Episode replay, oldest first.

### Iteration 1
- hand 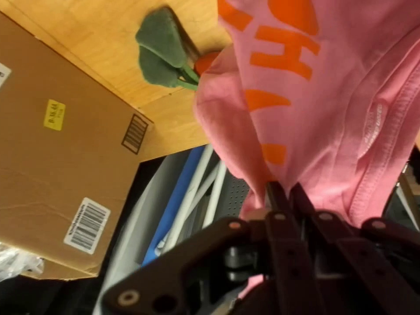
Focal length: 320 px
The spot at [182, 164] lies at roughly 148.0 cm from the camera.
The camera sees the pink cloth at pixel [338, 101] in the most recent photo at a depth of 17.6 cm.

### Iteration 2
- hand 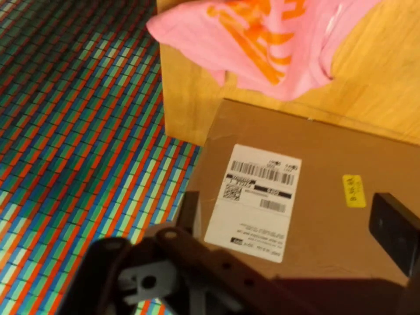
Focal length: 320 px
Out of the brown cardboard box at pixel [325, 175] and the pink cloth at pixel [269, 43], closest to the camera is the pink cloth.

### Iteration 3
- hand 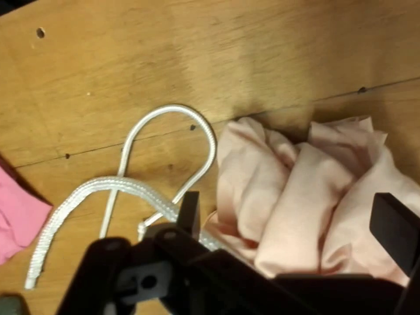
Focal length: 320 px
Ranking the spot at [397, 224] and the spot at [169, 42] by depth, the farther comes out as the spot at [169, 42].
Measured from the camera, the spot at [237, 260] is 9.4 cm away.
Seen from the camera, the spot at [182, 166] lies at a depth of 31.7 cm.
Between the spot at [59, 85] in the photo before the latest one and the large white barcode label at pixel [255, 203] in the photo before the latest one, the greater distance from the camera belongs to the spot at [59, 85] in the photo before the latest one.
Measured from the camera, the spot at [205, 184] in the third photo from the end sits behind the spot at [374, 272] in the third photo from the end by 123.3 cm.

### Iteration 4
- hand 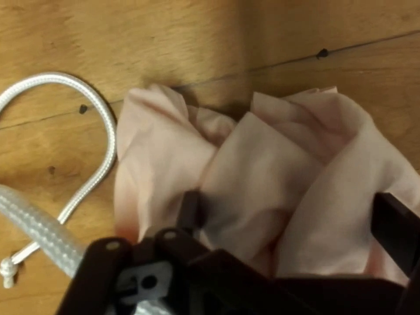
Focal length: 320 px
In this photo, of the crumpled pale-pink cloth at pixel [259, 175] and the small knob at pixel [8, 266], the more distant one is the small knob.
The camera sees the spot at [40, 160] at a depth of 21.7 cm.
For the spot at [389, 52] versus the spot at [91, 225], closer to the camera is the spot at [389, 52].

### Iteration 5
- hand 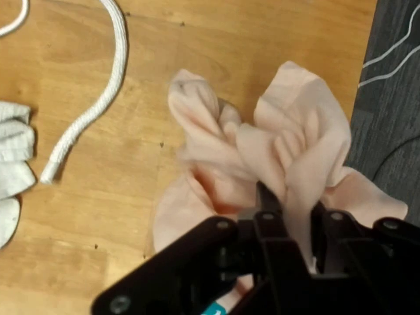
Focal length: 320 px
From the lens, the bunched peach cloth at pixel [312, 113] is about 16.6 cm away.
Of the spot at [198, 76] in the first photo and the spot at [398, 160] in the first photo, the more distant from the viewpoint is the spot at [198, 76] in the first photo.
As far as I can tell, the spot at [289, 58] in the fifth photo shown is 39.9 cm from the camera.
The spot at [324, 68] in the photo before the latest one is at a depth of 17.6 cm.
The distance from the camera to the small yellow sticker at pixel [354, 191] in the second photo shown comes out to 43.4 cm.
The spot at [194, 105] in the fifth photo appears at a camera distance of 18.3 cm.
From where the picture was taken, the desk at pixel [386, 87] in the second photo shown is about 41.7 cm away.
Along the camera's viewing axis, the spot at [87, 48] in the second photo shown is 116.4 cm out.
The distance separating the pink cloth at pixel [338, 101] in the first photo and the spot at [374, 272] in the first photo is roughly 11.3 cm.
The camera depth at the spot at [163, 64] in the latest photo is 40.8 cm.
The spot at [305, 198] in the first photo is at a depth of 14.6 cm.
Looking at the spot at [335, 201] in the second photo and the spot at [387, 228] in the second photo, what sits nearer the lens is the spot at [387, 228] in the second photo.
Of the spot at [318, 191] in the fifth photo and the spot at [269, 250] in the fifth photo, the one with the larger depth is the spot at [318, 191] in the fifth photo.
